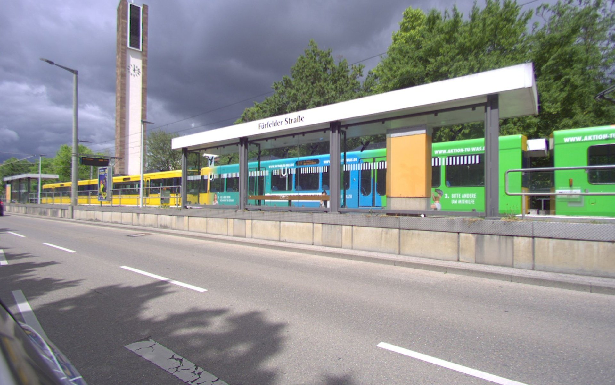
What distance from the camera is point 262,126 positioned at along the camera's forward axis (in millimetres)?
9667

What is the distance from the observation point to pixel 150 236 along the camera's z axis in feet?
38.1

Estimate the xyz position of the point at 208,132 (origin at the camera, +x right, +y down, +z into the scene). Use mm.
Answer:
(-3337, -2008, 11323)

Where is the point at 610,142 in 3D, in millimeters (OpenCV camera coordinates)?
(8638, -1320, 8977)

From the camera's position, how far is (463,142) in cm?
1136

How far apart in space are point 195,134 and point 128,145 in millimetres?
51906

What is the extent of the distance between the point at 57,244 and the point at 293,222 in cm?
782

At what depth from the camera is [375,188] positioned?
1336cm

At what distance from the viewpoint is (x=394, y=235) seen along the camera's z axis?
7087 mm

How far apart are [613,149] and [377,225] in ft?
30.7

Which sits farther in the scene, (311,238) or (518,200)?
(518,200)

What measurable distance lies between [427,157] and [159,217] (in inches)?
446

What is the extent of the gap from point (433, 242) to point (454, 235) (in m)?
0.43

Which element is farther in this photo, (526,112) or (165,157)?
(165,157)

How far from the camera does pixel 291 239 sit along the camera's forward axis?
351 inches

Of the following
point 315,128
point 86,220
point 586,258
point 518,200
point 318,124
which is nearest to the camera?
point 586,258

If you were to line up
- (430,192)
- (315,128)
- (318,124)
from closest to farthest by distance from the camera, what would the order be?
(430,192), (318,124), (315,128)

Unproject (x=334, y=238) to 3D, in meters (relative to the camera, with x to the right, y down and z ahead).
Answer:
(0.81, 1.16, 8.09)

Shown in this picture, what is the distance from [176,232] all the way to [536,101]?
38.0 feet

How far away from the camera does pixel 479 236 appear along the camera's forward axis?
239 inches

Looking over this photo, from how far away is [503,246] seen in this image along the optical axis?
5.79 metres

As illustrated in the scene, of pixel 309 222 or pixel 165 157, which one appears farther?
pixel 165 157

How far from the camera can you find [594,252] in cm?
504
